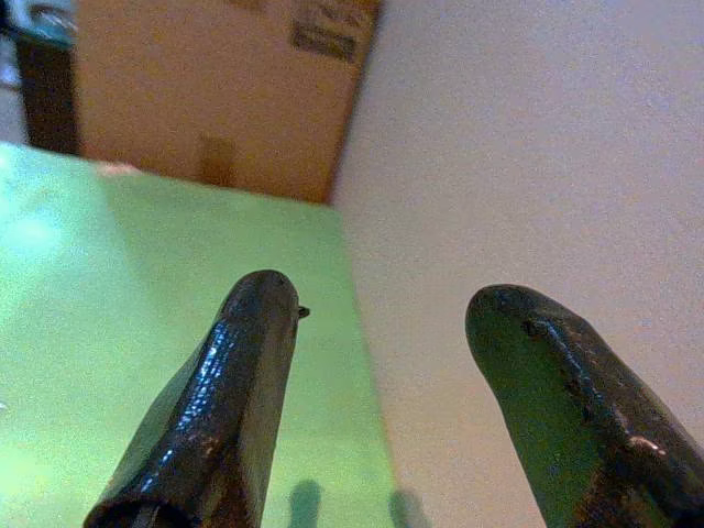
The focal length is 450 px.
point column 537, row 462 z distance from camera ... 7.7 cm
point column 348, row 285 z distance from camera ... 46.0 cm
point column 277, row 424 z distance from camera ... 8.0 cm
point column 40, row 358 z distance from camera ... 29.8 cm
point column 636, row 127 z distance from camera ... 15.9 cm
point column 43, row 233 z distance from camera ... 40.7 cm
